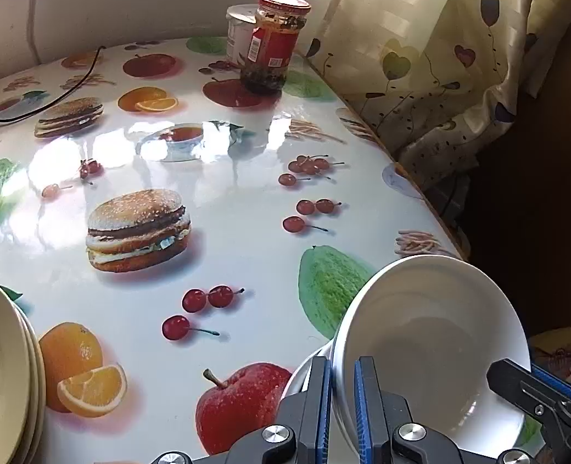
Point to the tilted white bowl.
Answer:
[430,347]

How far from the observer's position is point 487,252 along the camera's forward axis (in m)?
0.922

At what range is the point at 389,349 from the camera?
0.149 m

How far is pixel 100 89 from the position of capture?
15.20 inches

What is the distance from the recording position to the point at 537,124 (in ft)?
2.367

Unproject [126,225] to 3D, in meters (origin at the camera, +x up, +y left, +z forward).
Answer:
(0.010, 0.138, 0.270)

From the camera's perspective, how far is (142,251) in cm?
25.8

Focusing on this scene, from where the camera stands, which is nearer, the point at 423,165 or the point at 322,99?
the point at 322,99

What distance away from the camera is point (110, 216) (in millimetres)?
271

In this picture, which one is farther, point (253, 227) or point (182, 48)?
point (182, 48)

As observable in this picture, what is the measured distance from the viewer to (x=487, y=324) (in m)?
0.151

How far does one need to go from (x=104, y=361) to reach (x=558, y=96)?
107.4 cm

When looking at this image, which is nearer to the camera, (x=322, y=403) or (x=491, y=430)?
(x=322, y=403)

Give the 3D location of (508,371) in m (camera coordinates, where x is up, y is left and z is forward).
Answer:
(-0.068, -0.111, 0.131)

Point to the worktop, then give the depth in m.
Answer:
(67, 221), 0.258 m

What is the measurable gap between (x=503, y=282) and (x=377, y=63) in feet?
2.528

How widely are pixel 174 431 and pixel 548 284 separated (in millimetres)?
1000

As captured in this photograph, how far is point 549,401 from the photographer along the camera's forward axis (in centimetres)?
10.3

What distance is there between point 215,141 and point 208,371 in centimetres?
24.1
